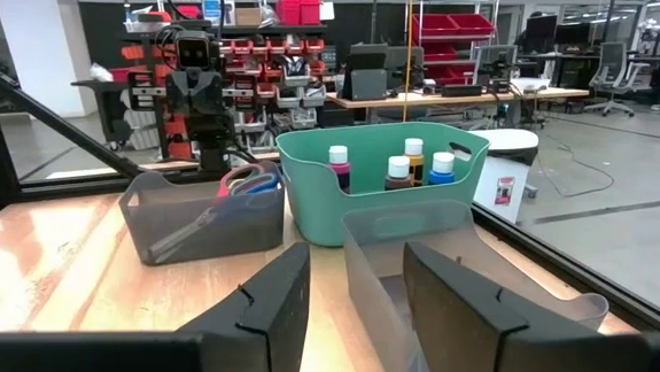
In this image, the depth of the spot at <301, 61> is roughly 223.7 cm.
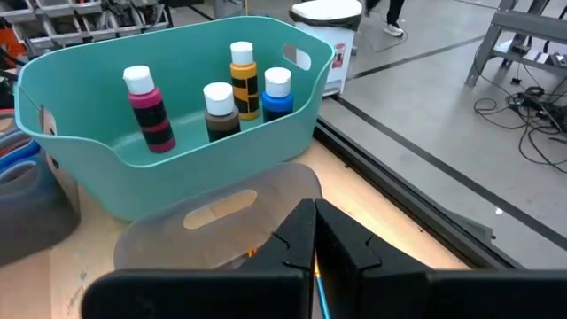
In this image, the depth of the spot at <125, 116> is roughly 34.8 cm.
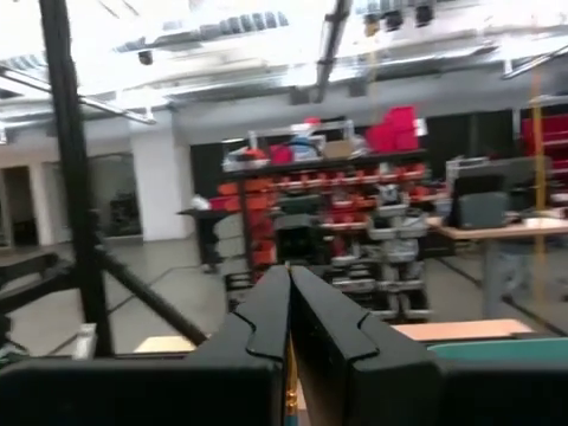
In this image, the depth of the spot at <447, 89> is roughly 480.2 cm.
